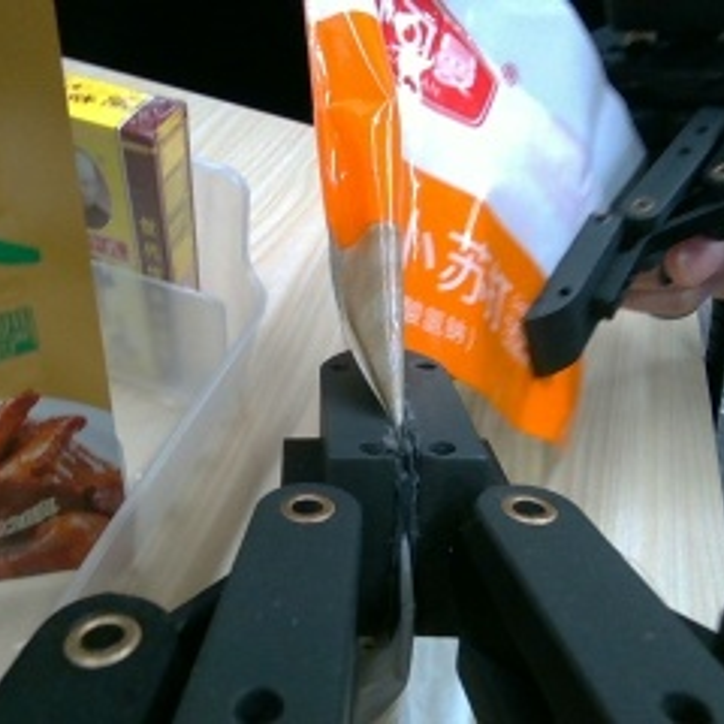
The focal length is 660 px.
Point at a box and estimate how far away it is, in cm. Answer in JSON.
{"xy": [131, 137], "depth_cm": 19.9}
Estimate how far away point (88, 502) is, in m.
0.194
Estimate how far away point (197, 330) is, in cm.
25.6
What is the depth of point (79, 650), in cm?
5.5
